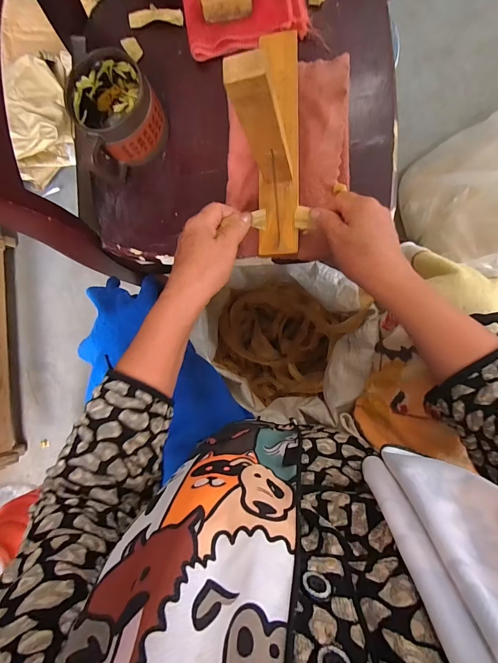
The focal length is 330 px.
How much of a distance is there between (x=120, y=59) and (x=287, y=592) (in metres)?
0.51

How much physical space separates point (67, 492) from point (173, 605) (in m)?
0.15

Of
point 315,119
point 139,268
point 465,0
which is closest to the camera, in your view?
point 315,119

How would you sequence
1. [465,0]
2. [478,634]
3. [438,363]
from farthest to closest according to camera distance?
[465,0] > [438,363] > [478,634]

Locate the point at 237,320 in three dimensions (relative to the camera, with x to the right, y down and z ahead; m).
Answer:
(-0.024, -0.024, 0.686)

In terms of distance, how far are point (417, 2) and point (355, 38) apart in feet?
2.26

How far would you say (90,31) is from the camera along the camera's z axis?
0.47 m

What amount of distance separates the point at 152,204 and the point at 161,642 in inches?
17.16

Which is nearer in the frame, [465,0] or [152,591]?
[152,591]

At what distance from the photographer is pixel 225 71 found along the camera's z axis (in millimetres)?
236

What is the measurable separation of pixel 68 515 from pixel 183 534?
0.12 meters

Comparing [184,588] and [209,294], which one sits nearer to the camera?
[184,588]

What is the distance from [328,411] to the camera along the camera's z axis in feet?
1.49

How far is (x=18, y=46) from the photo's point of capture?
3.252ft

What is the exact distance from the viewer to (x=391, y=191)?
15.21 inches

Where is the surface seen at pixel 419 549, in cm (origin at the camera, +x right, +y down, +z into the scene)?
(9.2, 11.7, 17.6)

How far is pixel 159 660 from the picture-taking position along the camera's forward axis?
125mm

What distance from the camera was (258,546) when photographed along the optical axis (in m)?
0.18

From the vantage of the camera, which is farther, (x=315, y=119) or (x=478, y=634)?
(x=315, y=119)

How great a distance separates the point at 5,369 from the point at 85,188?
2.253 feet

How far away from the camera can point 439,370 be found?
0.973 ft

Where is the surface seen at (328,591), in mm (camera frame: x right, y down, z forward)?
(41, 134, 170)

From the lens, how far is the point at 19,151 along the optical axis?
2.781 ft
